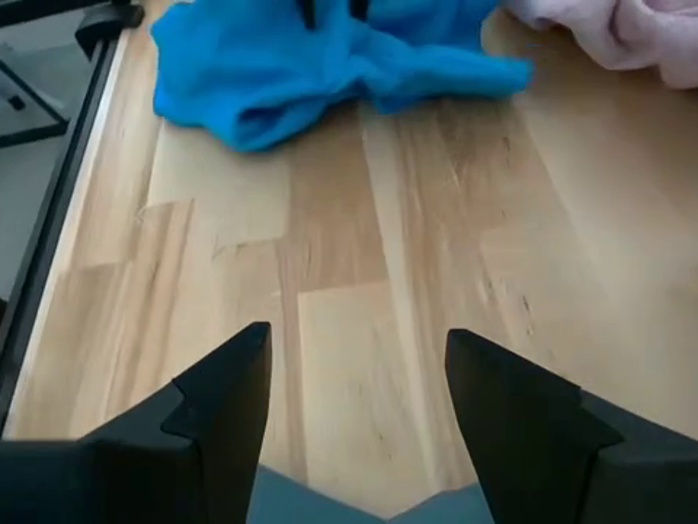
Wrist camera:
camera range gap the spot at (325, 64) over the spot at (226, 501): 7.1 inches
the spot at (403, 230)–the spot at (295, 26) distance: 4.9 inches
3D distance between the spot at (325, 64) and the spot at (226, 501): 9.1 inches
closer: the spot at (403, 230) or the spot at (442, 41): the spot at (403, 230)
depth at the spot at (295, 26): 9.9 inches
